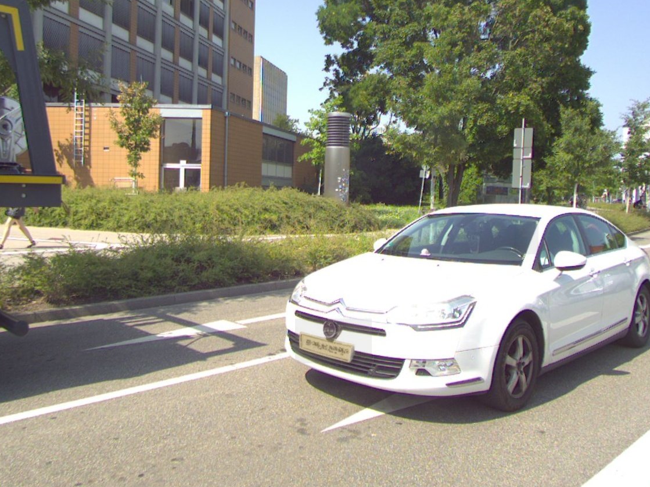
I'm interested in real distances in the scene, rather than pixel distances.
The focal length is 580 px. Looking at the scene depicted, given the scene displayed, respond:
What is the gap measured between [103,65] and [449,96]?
949 centimetres

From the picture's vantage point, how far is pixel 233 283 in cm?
932

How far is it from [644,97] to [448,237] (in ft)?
104

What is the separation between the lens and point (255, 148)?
30.7 m

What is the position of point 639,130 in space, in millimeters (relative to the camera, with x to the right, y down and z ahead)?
(17021, -5997, 33396)

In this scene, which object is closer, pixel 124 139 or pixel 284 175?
pixel 124 139

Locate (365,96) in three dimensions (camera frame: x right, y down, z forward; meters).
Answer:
(2.86, -10.17, 41.34)

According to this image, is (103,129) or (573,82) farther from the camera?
(573,82)

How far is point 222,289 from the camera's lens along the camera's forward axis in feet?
29.0

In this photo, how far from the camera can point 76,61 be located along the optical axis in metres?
7.26

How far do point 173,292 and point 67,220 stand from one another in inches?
479

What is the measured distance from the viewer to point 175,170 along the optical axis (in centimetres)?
2792

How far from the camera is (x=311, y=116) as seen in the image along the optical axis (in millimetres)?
26211

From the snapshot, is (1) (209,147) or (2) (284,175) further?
(2) (284,175)

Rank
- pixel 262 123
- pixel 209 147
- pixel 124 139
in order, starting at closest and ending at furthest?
pixel 124 139, pixel 209 147, pixel 262 123

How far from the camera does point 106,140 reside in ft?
86.0

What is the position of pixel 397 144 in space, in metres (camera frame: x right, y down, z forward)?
(1.78, -2.38, 14.58)

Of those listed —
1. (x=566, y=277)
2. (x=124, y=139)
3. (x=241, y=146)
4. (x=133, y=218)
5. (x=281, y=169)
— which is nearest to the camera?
(x=566, y=277)

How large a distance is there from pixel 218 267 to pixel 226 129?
18973mm

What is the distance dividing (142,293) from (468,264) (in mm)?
5075

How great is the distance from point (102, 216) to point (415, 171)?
32.0 m

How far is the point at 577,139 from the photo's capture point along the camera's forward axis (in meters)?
23.5

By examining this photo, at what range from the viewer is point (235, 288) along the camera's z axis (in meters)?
9.05
